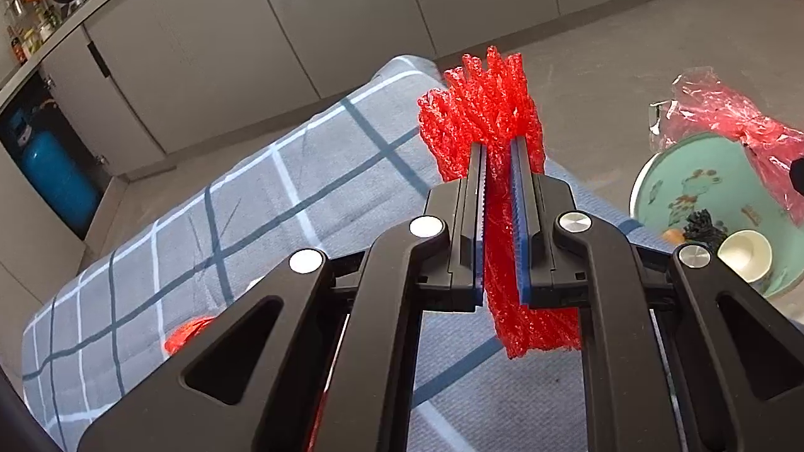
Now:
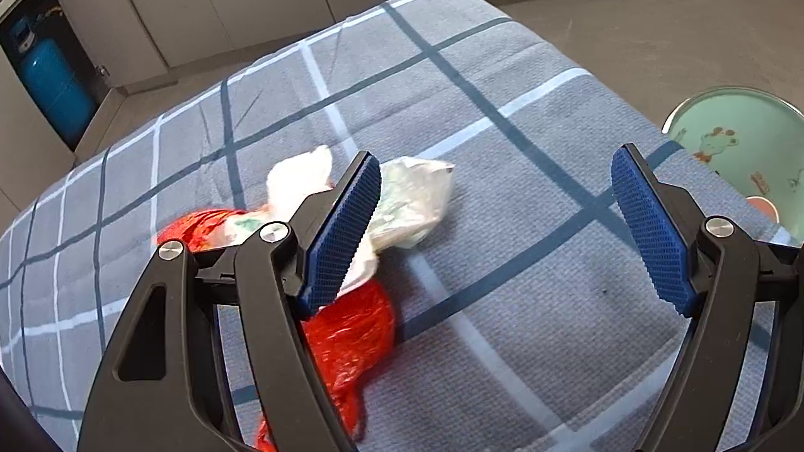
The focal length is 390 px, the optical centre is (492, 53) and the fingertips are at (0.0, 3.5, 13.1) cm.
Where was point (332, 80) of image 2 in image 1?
[301, 185]
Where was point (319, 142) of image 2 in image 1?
[294, 249]
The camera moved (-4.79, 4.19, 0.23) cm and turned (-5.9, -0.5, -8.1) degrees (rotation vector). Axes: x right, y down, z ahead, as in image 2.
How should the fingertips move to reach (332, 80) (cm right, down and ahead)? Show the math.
Match in image 1: (301, 185)
Lens distortion: too large to triangulate
Depth ≈ 34.4 cm
Right of the camera ≈ -15.0 cm
Down from the camera ≈ 2.6 cm
Offset = (right, down, depth) − fingertips = (-15.0, 2.6, 34.4) − (0.0, 3.5, 13.1) = (-15.0, -0.9, 21.3) cm
If I closed now, would that point be between the fingertips? no
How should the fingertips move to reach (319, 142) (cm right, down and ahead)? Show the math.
Match in image 1: (294, 249)
Lens distortion: too large to triangulate
Depth ≈ 28.5 cm
Right of the camera ≈ -13.9 cm
Down from the camera ≈ 7.1 cm
Offset = (right, down, depth) − fingertips = (-13.9, 7.1, 28.5) − (0.0, 3.5, 13.1) = (-13.9, 3.6, 15.4) cm
If I closed now, would that point be between the fingertips? no
